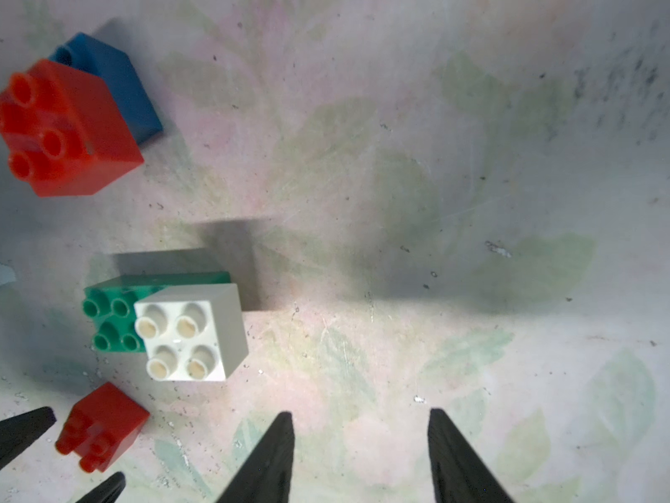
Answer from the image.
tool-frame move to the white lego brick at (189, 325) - 6.2 cm to the left, 1.9 cm up, 2.1 cm forward
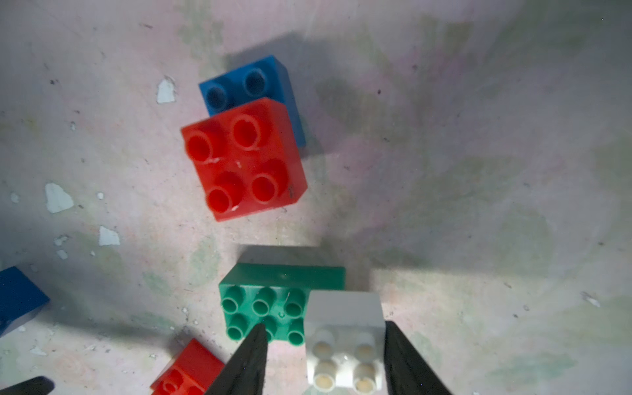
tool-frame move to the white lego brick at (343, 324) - 0.9 cm to the right, 1.3 cm up, 0.7 cm back
